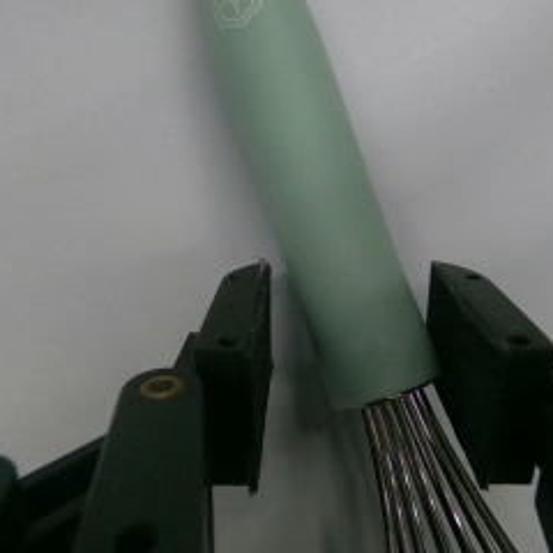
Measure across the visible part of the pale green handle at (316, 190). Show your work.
True size: about 2.2 cm
Endpoints: (265, 209), (364, 173)
Size in the image = sqrt((364 - 265)^2 + (209 - 173)^2) = 105 px
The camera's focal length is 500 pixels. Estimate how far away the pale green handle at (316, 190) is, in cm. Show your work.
Depth = focal length * true size / size in the image = 500 * 2.2 / 105 = 10.5 cm
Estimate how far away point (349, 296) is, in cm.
9.4
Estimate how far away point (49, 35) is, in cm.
12.3
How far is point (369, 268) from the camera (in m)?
0.09
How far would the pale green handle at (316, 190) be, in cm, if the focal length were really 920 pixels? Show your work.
Depth = focal length * true size / size in the image = 920 * 2.2 / 105 = 19.3 cm
